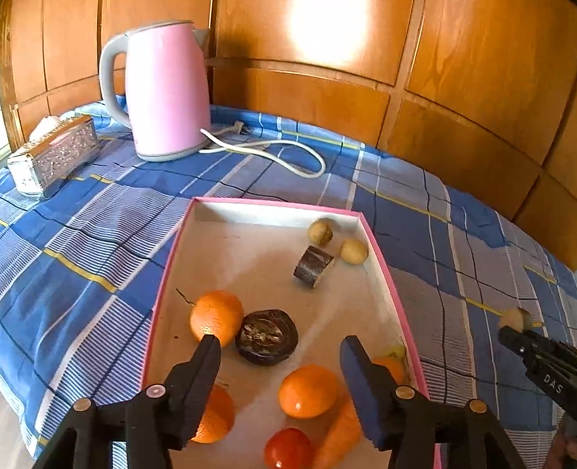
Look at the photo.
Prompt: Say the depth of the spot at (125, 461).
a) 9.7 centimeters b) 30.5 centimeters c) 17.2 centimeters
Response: a) 9.7 centimeters

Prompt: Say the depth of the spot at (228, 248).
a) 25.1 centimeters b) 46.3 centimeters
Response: a) 25.1 centimeters

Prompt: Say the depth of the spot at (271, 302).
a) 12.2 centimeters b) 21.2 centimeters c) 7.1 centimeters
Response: b) 21.2 centimeters

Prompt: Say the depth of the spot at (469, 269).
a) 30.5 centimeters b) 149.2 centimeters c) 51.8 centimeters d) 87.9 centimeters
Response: a) 30.5 centimeters

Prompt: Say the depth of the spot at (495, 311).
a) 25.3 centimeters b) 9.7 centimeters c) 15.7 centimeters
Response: a) 25.3 centimeters

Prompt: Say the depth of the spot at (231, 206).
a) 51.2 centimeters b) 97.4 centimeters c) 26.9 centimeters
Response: c) 26.9 centimeters

